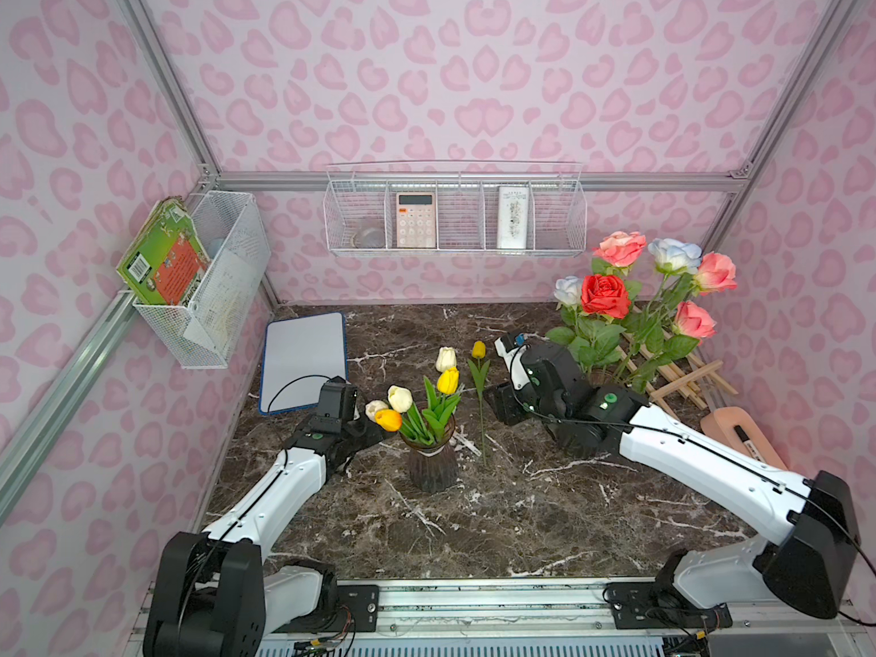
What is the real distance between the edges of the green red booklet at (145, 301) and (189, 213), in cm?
17.9
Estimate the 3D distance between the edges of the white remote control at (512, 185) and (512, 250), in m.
0.140
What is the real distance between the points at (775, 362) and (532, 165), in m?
0.687
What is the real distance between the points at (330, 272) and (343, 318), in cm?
13.3
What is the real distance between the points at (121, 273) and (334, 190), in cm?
45.1
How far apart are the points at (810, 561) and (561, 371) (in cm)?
30.3
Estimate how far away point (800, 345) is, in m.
0.866
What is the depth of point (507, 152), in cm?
94.9
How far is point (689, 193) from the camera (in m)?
1.022
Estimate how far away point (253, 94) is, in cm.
84.7
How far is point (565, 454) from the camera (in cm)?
92.4
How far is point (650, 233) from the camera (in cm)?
110.7
